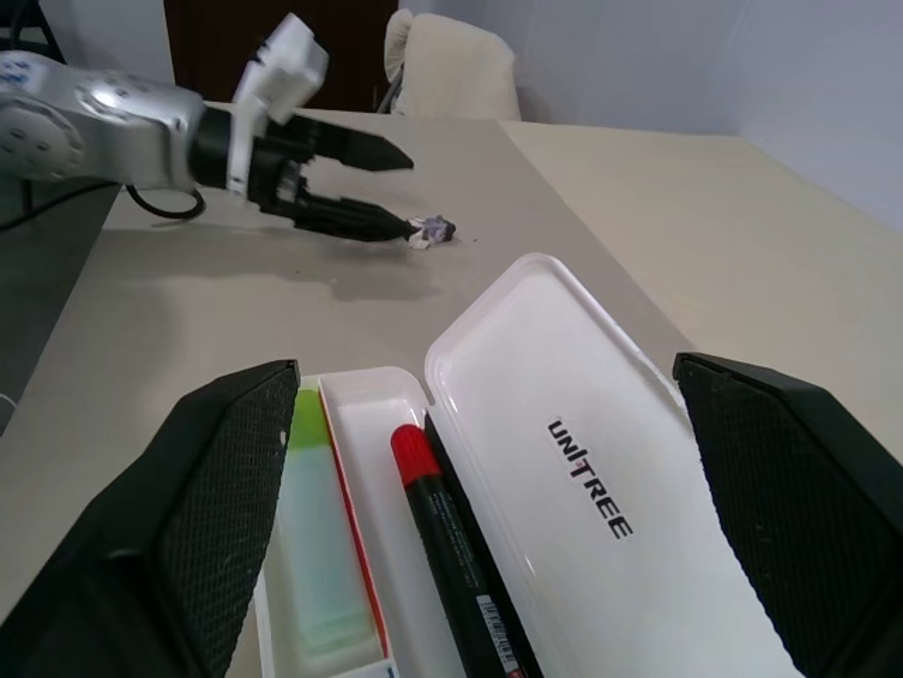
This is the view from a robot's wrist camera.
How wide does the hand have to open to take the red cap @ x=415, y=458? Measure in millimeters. 15 millimetres
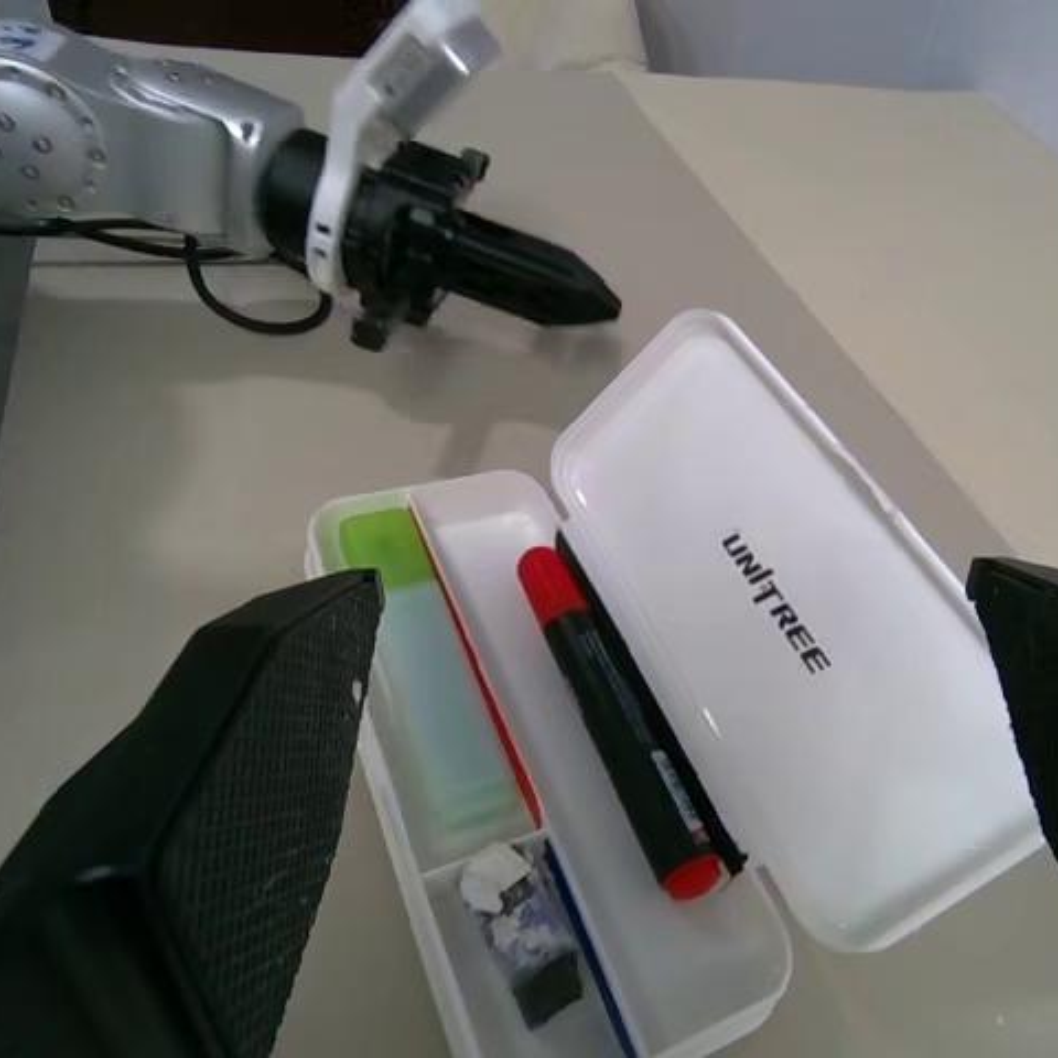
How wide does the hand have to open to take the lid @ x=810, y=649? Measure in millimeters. 93 millimetres
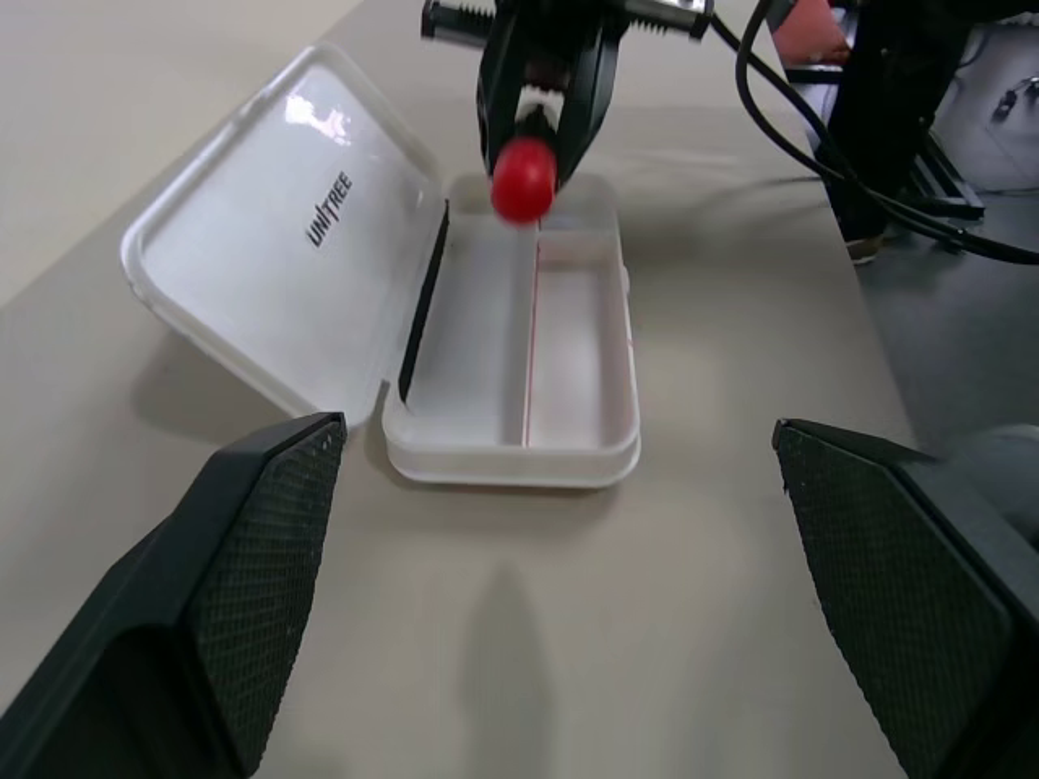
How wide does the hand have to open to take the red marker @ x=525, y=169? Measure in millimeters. 20 millimetres
